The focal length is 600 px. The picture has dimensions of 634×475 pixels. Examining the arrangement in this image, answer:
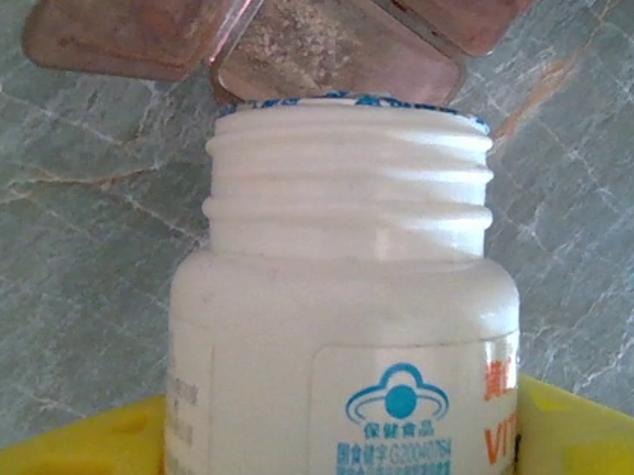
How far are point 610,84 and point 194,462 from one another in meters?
0.12

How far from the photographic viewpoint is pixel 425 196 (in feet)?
0.20

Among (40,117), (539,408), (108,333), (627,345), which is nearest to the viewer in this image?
(539,408)

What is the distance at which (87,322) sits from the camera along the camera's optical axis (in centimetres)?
12.9

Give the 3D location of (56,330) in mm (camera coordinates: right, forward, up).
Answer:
(-55, 128, -19)

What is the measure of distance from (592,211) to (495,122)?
41 mm

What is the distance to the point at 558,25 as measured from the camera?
12.4 centimetres

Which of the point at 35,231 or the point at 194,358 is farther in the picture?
the point at 35,231

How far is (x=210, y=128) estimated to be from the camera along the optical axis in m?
0.12

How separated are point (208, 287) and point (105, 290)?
73 mm

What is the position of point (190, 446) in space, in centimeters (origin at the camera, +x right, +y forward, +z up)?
(-1.3, 6.5, -2.2)

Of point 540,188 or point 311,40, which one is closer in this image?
point 311,40

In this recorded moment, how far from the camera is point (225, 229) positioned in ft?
0.21

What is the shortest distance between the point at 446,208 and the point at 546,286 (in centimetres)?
10.7

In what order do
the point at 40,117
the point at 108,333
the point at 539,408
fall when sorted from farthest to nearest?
1. the point at 108,333
2. the point at 40,117
3. the point at 539,408

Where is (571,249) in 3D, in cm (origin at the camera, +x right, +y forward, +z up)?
(6.6, 15.4, -0.3)

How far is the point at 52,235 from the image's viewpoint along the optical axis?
118mm

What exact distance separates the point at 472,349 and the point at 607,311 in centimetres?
12.6

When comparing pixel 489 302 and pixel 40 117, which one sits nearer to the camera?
pixel 489 302

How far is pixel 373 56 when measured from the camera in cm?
9.5

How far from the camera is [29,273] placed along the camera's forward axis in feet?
0.40

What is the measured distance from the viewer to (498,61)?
0.12 meters

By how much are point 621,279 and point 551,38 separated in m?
0.07
